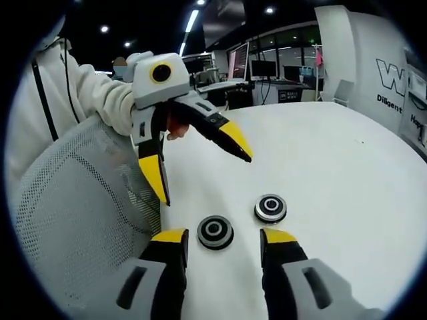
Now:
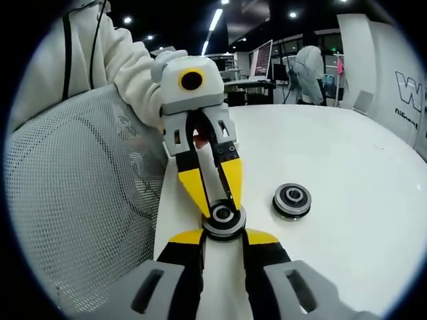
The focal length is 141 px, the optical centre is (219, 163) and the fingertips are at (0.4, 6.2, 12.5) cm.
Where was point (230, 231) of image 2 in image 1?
[221, 242]
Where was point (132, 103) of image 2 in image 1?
[112, 123]
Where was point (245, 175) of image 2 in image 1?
[227, 187]
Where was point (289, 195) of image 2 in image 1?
[267, 205]
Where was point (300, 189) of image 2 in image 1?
[276, 198]
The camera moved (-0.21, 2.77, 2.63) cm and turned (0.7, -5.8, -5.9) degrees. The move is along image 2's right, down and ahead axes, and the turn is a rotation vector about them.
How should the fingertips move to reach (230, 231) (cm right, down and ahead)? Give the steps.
Match in image 1: (221, 242)
Lens distortion: too large to triangulate
Depth ≈ 11.2 cm
Right of the camera ≈ 1.0 cm
Down from the camera ≈ 5.9 cm
Offset = (right, down, depth) - fingertips = (1.0, 5.9, 11.2) - (0.4, 6.2, 12.5) = (0.6, -0.3, -1.3) cm
Between the fingers? yes
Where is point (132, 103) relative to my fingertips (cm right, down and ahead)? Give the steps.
Match in image 1: (112, 123)
Lens distortion: too large to triangulate
Depth ≈ 21.7 cm
Right of the camera ≈ -16.8 cm
Down from the camera ≈ -11.6 cm
Offset = (right, down, depth) - fingertips = (-16.8, -11.6, 21.7) - (0.4, 6.2, 12.5) = (-17.2, -17.8, 9.2) cm
Between the fingers? no
